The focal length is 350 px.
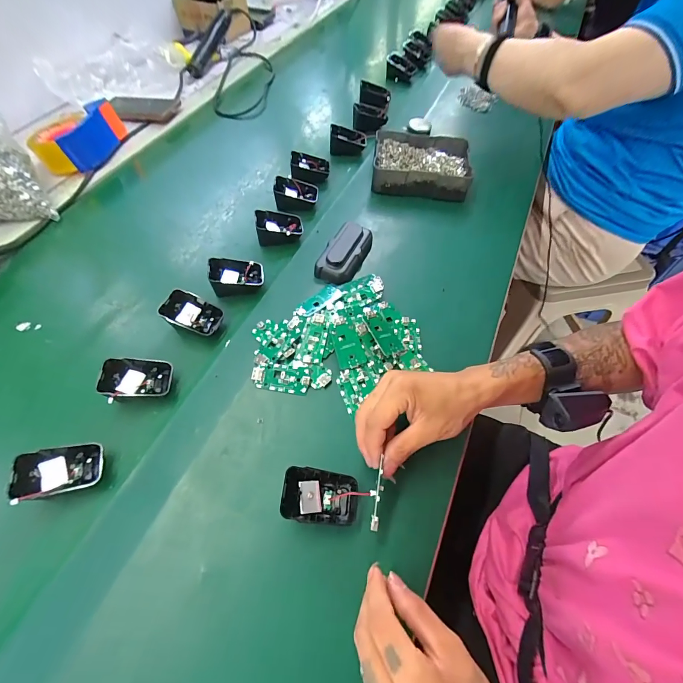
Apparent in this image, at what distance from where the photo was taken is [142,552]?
318 millimetres

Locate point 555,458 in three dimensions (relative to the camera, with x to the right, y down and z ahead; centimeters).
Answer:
(30.1, 16.4, 49.5)

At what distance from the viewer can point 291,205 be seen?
0.56 metres

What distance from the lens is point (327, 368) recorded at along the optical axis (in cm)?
41.4

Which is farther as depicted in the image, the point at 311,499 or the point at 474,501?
the point at 474,501

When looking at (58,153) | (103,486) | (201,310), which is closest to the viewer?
(103,486)

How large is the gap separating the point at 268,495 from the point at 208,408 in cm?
11.7

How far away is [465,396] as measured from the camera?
31.6 cm

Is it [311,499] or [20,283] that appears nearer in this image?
[311,499]

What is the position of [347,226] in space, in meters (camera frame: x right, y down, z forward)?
(0.008, -0.168, 0.516)

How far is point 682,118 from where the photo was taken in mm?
550

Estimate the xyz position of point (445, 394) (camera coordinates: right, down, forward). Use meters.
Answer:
(0.092, 0.047, 0.310)

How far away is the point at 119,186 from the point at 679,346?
0.86 m

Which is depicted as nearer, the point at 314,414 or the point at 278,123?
the point at 314,414

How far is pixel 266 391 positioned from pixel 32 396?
275mm

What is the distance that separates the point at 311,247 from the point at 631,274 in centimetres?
79.3

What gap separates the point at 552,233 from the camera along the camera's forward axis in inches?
28.49

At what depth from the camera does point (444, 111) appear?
2.526ft

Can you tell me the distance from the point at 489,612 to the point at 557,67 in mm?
766

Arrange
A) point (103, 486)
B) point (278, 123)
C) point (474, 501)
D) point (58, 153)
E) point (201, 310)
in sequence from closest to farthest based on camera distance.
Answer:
point (103, 486) → point (201, 310) → point (474, 501) → point (58, 153) → point (278, 123)

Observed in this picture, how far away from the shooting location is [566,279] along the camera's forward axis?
79.1cm

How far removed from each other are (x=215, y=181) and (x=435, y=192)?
38.6cm

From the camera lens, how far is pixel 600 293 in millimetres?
846
